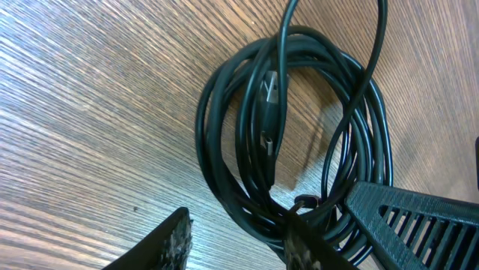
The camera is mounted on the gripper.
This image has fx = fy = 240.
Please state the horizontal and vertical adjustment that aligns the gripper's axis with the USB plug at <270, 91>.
Move 1.6 cm to the right and 3.9 cm up.
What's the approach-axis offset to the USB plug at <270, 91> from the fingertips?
4.6 cm forward.
